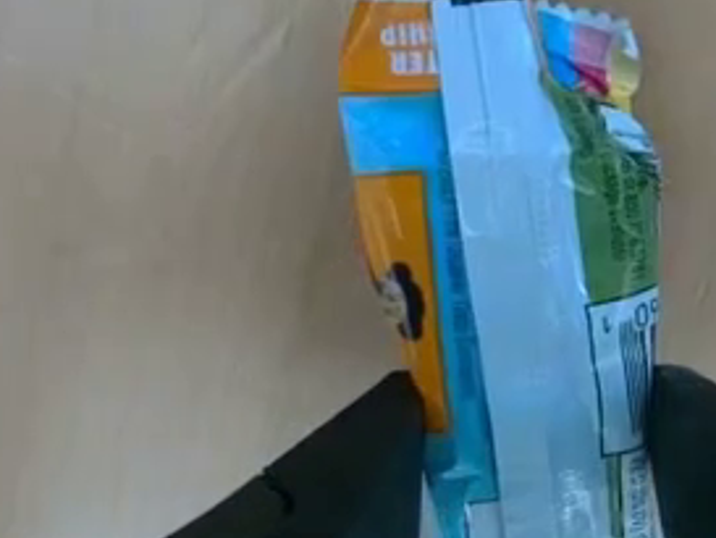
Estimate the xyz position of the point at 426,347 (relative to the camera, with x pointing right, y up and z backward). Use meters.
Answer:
(0.008, -0.009, -0.092)

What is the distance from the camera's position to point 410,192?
8.9 cm

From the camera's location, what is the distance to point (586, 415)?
0.092 m

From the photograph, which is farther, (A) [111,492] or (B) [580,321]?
(A) [111,492]

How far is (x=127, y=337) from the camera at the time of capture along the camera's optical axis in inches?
4.64

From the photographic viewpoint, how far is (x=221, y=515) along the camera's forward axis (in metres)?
0.069

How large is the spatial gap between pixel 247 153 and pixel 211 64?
0.012 m

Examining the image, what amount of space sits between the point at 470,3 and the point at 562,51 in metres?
0.011

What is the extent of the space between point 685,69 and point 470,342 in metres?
0.048

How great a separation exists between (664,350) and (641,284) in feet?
0.111

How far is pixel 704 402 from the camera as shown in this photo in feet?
0.290

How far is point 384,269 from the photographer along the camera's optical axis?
3.64 inches

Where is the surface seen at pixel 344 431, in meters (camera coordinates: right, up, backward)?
(-0.001, -0.016, -0.086)

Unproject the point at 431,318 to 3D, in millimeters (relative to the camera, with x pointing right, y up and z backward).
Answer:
(8, -5, -91)

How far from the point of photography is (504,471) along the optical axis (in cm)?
9.3

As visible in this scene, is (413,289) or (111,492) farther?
(111,492)

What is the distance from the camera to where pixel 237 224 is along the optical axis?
0.113m

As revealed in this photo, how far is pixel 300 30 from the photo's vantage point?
0.105 m

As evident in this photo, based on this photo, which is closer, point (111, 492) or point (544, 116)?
point (544, 116)

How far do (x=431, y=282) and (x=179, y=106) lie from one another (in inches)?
1.61

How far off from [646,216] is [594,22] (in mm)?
22
